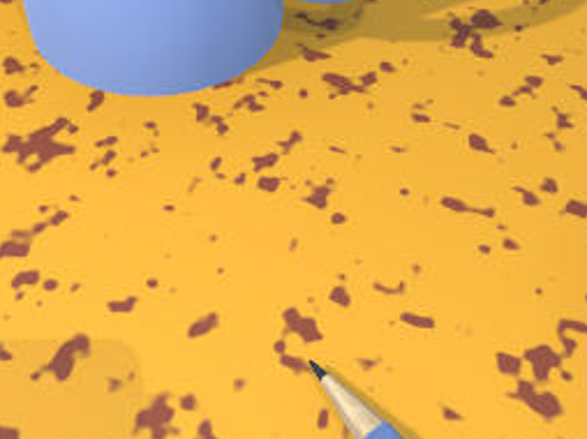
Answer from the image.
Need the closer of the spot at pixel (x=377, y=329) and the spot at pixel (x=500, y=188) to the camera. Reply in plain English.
Checking the spot at pixel (x=377, y=329) against the spot at pixel (x=500, y=188), the one with less depth is the spot at pixel (x=377, y=329).
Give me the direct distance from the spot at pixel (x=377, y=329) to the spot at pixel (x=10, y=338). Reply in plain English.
As the crow flies, the spot at pixel (x=377, y=329) to the spot at pixel (x=10, y=338) is 79 mm.
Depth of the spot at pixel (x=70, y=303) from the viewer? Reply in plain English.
The z-distance from the camera to the spot at pixel (x=70, y=303) is 162 mm.
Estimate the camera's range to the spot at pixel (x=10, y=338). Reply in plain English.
The depth of the spot at pixel (x=10, y=338) is 155 mm.
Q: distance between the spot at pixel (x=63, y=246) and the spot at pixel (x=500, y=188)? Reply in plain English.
The Euclidean distance from the spot at pixel (x=63, y=246) to the spot at pixel (x=500, y=188) measures 108 mm.
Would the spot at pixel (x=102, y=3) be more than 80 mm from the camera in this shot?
yes
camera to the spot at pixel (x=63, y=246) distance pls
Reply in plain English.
Looking through the camera, the spot at pixel (x=63, y=246) is about 172 mm away.
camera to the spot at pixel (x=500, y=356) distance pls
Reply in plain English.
The spot at pixel (x=500, y=356) has a depth from the camera of 161 mm.
